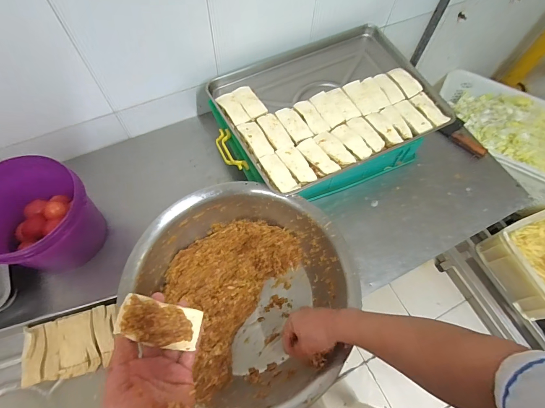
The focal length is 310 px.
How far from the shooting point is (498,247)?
1.436 metres

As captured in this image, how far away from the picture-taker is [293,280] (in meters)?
0.777

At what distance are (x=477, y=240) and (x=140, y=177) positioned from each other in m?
1.501

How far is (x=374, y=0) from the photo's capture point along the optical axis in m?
0.990

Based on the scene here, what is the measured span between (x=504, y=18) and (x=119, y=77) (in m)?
1.572

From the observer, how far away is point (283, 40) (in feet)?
3.256

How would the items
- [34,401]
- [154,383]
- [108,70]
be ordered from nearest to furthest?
1. [154,383]
2. [34,401]
3. [108,70]

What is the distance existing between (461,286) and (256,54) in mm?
1416

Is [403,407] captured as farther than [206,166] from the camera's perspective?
Yes

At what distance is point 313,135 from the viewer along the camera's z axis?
2.620 feet

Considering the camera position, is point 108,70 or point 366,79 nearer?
point 108,70

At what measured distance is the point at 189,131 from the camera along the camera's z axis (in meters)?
0.904

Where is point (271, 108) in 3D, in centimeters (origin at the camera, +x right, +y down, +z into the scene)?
(-0.2, -25.4, 83.7)

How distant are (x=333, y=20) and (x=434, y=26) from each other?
0.397m

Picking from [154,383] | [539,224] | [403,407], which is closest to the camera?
[154,383]

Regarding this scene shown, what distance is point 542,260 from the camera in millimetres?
1267

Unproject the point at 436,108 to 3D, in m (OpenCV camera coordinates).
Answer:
(0.459, -0.268, 0.876)

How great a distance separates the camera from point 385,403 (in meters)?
1.261

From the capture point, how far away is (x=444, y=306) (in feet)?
4.941

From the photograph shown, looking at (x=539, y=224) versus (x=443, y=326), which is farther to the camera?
(x=539, y=224)

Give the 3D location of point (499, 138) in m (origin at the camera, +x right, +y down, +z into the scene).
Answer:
(1.033, -0.300, 1.424)

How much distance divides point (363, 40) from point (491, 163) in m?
0.551

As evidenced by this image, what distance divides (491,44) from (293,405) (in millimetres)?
1729
